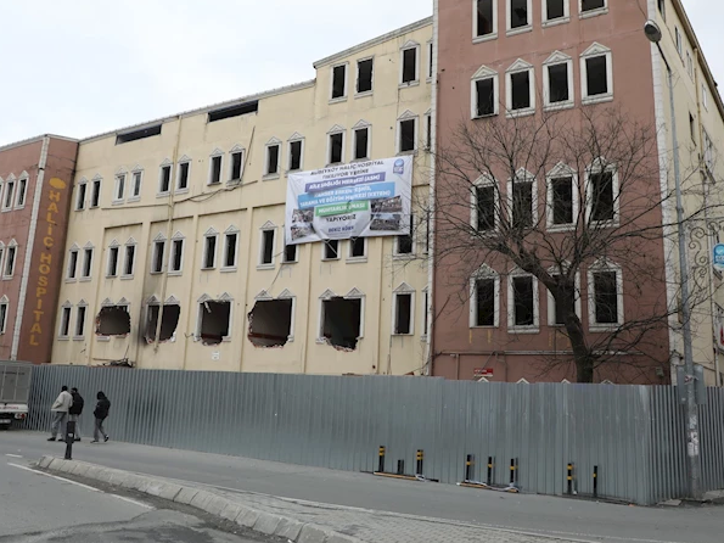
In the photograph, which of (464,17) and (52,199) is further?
(52,199)

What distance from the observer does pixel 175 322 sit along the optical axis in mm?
37049

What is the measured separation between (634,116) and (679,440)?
10751 millimetres

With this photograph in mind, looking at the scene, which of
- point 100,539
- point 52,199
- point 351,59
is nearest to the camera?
point 100,539

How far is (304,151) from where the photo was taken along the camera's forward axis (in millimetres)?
31650

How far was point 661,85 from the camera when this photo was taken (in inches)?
883

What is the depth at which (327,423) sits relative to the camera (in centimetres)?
2117

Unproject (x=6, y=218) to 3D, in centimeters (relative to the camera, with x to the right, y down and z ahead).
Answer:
(-2089, -312, 4186)

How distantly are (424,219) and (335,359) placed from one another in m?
7.49

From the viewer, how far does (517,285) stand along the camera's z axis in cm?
2392

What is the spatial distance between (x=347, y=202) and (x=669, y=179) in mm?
12711

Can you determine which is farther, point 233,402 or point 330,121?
point 330,121

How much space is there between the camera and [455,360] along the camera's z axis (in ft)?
79.5

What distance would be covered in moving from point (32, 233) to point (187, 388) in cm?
2038

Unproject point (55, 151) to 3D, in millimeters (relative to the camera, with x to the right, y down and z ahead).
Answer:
(-17700, -6930, 40959)

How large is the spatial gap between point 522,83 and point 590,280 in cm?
787

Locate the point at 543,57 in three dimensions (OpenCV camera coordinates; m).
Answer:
(6.43, -7.57, 24.80)

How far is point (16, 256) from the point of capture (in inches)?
1601

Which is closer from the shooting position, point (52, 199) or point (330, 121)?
point (330, 121)

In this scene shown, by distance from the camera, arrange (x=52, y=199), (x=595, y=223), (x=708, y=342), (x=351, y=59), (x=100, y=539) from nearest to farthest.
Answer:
(x=100, y=539) < (x=595, y=223) < (x=708, y=342) < (x=351, y=59) < (x=52, y=199)

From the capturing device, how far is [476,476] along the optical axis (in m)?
18.0

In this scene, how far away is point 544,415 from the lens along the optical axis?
17.5 metres

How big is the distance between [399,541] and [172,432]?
1838 cm
